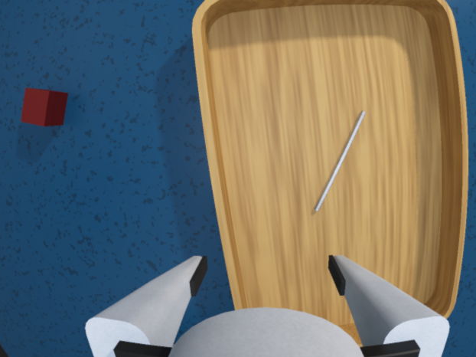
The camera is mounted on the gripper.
1. Is the driver bit located at (340, 160) further left than the gripper is? Reply YES or NO.
NO
2. Relative to my fingertips, how far to the side is the tray located at (299, 129) in mm?
23 to the right
3. The cube located at (44, 107), the point at (30, 302): which is nearer to the fingertips?
cube located at (44, 107)
4. How far must the fingertips go to be at the point at (220, 146) in mm?
101
5. hmm, the point at (236, 56)... left of my hand or right?
left
6. What's the approach-axis offset to the driver bit located at (340, 160) from the fingertips in mm?
76
7. According to the camera on the gripper, do we move up or down to point at the tray located at (299, 129)?
up
